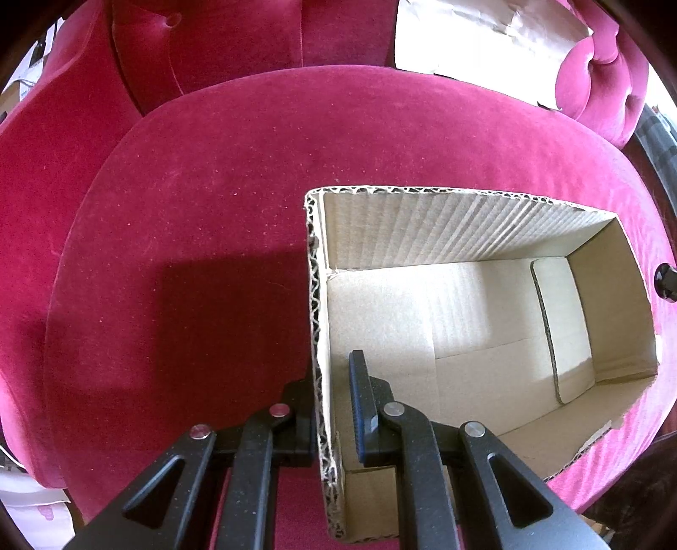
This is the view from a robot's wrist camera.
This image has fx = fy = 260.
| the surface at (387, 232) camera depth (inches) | 4.5 |
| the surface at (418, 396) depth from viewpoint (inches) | 4.8 |
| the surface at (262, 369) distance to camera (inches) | 5.1 |
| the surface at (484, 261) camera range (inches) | 5.7 |
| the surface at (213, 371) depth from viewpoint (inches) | 5.0 |
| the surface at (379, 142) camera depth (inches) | 7.1 |
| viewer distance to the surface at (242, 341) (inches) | 5.3 |
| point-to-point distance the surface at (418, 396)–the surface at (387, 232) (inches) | 3.3 |
